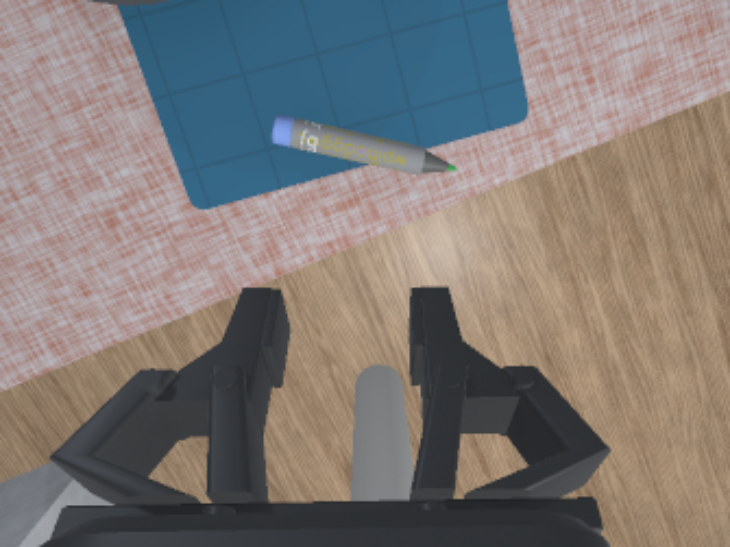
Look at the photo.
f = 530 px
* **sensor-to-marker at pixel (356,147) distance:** 28.5 centimetres
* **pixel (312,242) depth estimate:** 31.7 centimetres
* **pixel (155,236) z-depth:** 31.7 centimetres
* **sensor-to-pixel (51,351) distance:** 33.8 centimetres
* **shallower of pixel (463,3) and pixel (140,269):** Pixel (463,3)
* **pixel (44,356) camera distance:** 33.9 centimetres
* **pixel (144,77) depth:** 29.0 centimetres
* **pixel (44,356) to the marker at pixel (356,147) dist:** 22.9 centimetres
